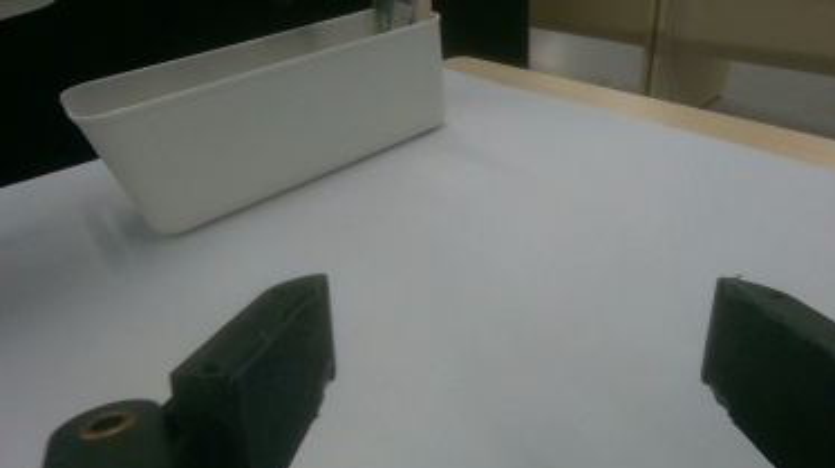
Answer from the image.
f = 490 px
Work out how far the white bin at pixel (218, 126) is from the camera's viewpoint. It's roughly 334 mm from the lens.
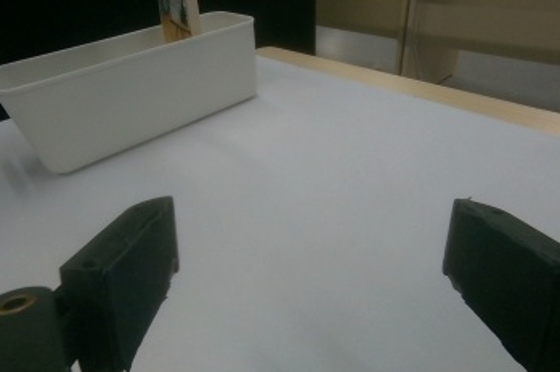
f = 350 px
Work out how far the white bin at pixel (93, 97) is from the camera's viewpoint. It's roughly 334 mm from the lens.
